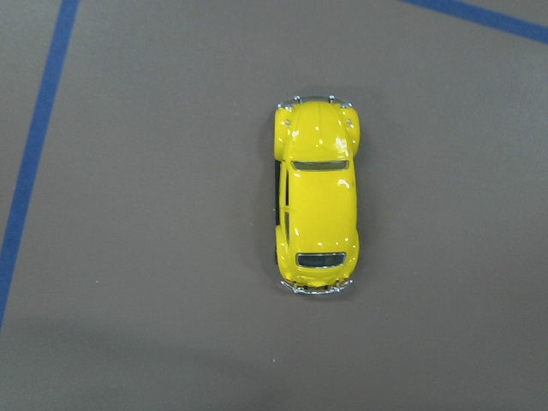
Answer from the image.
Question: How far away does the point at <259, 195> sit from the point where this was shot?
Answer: 0.225 metres

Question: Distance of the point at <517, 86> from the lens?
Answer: 0.222 metres

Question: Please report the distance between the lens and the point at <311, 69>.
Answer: 0.219 metres

